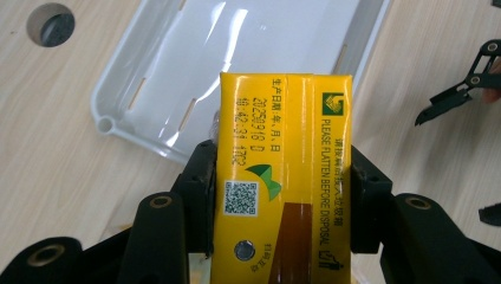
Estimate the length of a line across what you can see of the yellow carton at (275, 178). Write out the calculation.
Actual span ≈ 4.1 cm
Edges: (216, 178), (348, 179)
Span in the image = √((348 - 216)² + (179 - 178)²) = 132 px
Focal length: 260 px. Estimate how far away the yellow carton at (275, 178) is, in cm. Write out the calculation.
Distance = focal length × actual span / span in the image = 260 × 4.1 / 132 = 8.1 cm
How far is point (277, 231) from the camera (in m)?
0.078
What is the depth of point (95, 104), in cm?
21.7
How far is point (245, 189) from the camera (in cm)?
7.9
